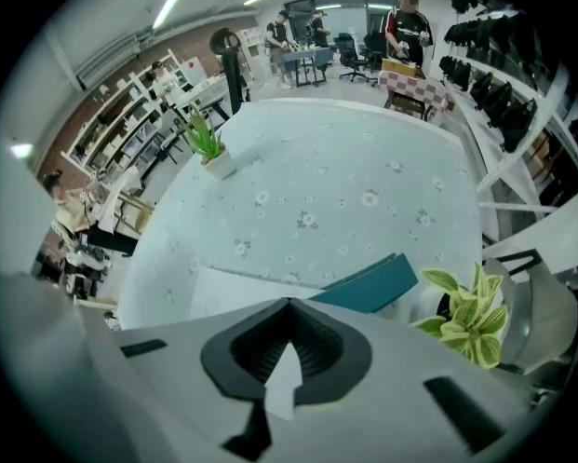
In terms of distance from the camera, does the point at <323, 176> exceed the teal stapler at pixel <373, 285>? yep
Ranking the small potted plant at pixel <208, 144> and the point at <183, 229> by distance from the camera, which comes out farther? the point at <183, 229>
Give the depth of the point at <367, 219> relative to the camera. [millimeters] 159 millimeters
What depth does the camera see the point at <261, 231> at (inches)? 7.3 inches
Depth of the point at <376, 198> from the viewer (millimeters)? 165 millimeters
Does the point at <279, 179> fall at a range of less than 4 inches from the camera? nope
